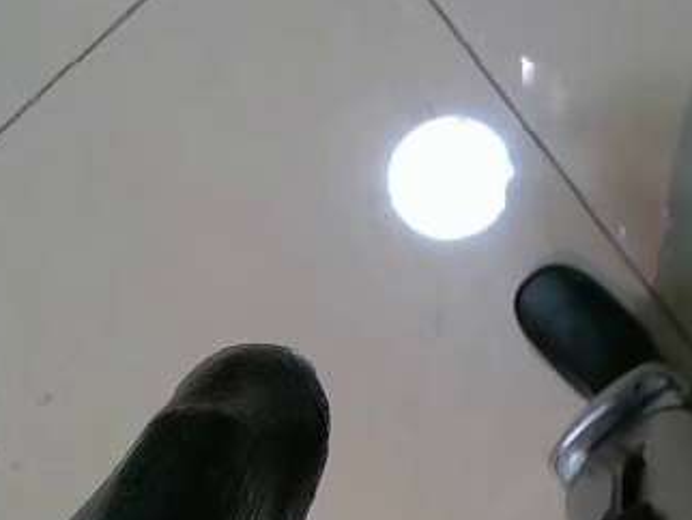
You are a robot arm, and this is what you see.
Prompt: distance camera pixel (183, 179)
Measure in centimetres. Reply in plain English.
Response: Pixel (183, 179) lies at roughly 71.5 centimetres from the camera.

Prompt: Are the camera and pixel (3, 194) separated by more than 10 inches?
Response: Yes.

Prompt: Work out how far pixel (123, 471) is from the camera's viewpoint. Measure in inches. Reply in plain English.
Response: Measured from the camera, pixel (123, 471) is 2.9 inches away.

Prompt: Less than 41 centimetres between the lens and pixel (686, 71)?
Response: No.

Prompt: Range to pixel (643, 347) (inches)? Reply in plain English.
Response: Pixel (643, 347) lies at roughly 23.2 inches from the camera.

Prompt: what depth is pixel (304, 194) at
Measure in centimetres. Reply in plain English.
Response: The camera sees pixel (304, 194) at a depth of 69.2 centimetres.

